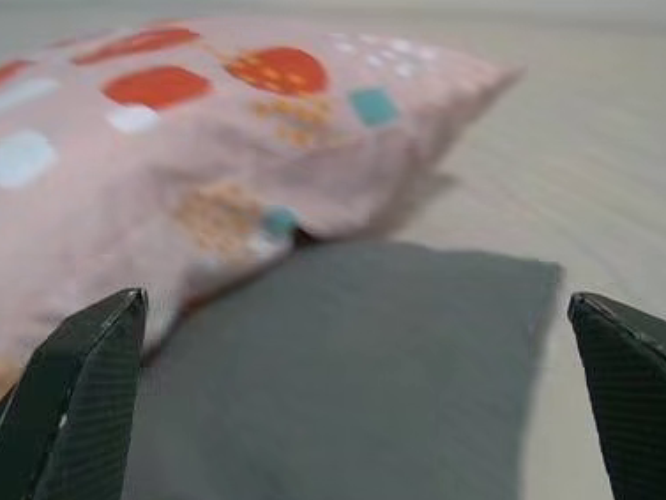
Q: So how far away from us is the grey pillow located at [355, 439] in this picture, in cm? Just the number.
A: 38.0
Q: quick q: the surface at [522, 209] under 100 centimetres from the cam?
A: Yes.
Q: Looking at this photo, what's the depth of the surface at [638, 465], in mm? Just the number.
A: 95
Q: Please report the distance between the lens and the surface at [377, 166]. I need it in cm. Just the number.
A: 49.9
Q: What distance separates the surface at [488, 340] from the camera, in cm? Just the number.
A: 44.7
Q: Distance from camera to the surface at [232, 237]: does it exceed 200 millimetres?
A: Yes.
